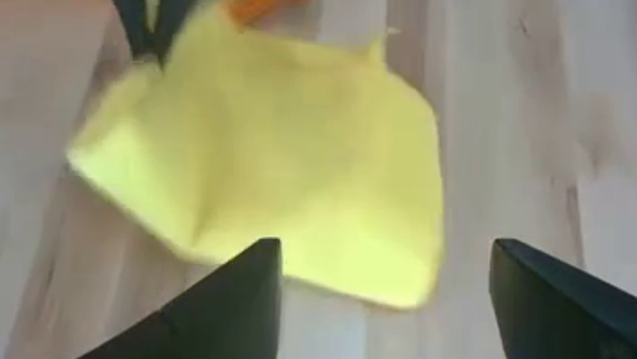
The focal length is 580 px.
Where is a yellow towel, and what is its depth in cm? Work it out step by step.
Position in the image: (255, 140)
Opposite edges: (99, 107), (440, 186)
Size in pixels = √((440 - 99)² + (186 - 107)²) = 350 px
Real size ≈ 19.1 cm
Distance from the camera = focal length × real size / size in pixels = 580 × 19.1 / 350 = 31.7 cm
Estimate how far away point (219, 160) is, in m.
0.320
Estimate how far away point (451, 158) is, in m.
0.363
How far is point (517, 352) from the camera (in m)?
0.094
